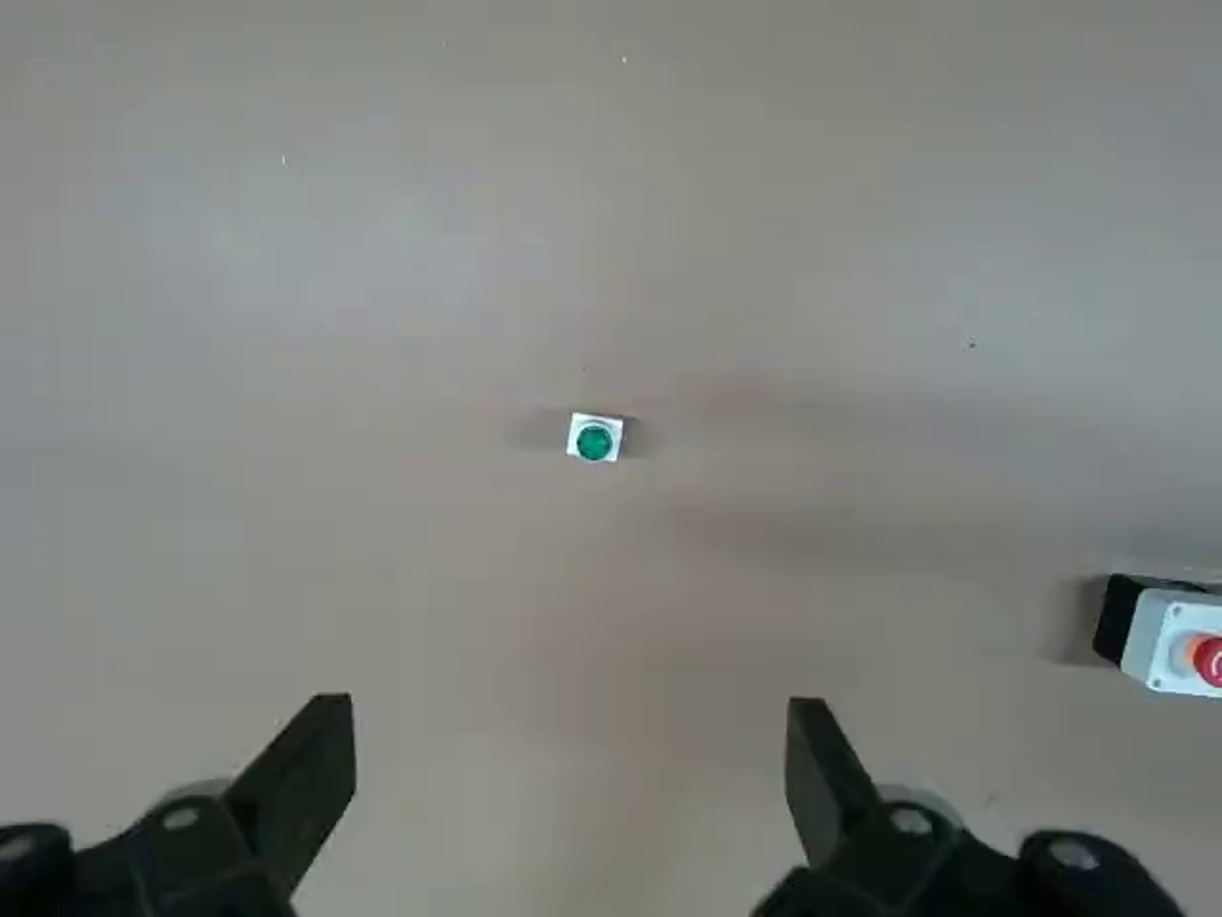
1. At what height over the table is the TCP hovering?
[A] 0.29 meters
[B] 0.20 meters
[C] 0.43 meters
[C]
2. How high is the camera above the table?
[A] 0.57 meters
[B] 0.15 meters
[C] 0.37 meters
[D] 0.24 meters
[A]
